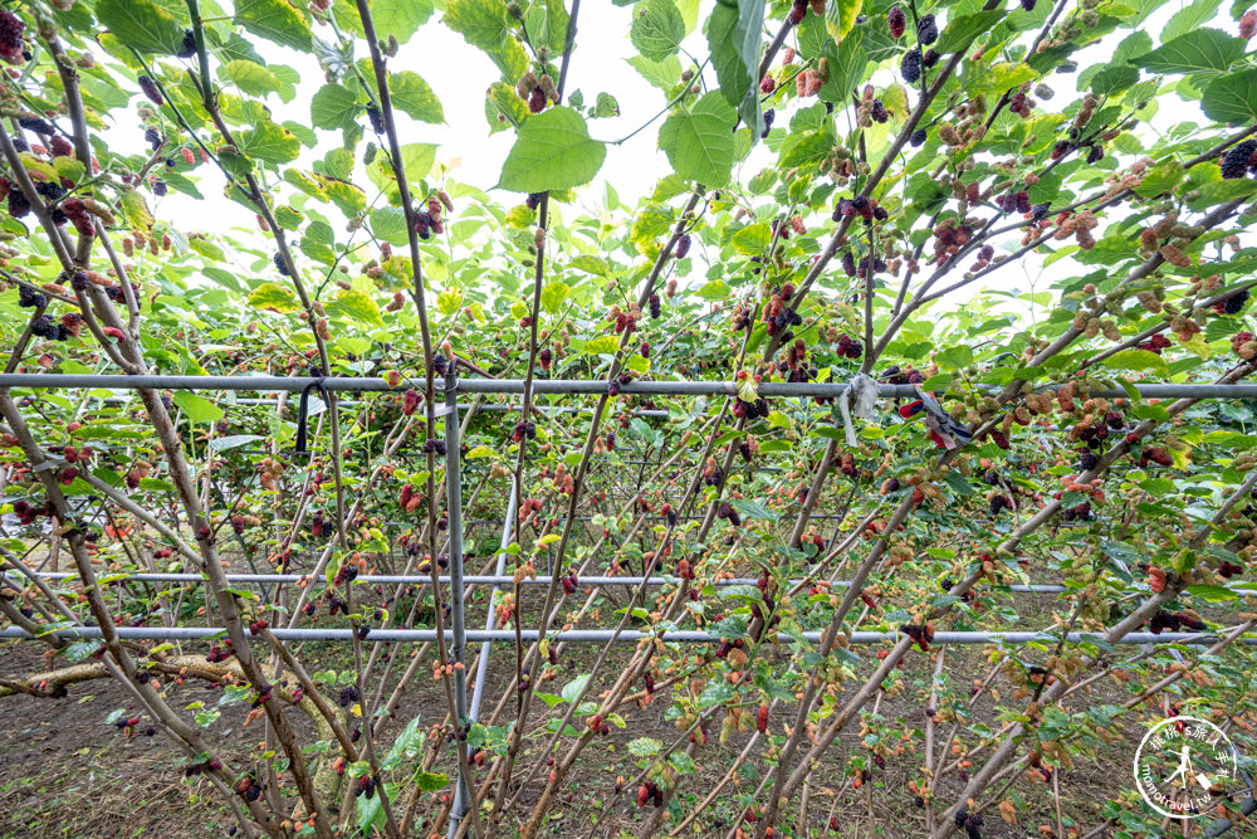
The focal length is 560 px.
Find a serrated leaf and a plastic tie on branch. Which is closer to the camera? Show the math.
Serrated leaf: at (1193, 53), depth ≈ 74.7 cm
Plastic tie on branch: at (306, 413), depth ≈ 88.6 cm
Compare the depths: 74.7 < 88.6
Closer to the camera: serrated leaf
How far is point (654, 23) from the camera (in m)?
0.632
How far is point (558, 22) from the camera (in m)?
0.628
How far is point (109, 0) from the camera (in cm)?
60.3
